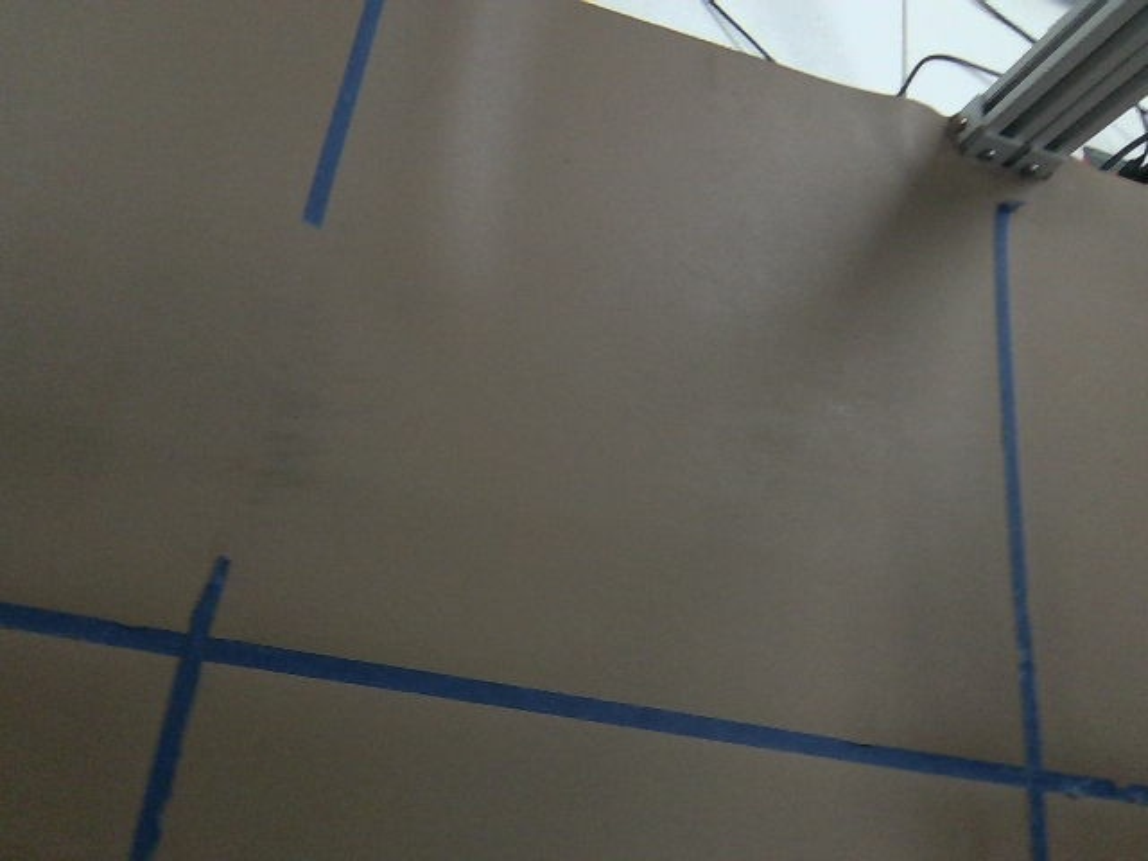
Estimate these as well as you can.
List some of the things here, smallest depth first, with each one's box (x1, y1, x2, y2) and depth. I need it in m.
- blue tape strip: [129, 558, 230, 861], 0.338 m
- blue tape strip: [0, 603, 1148, 807], 0.349 m
- blue tape strip: [303, 0, 384, 228], 0.425 m

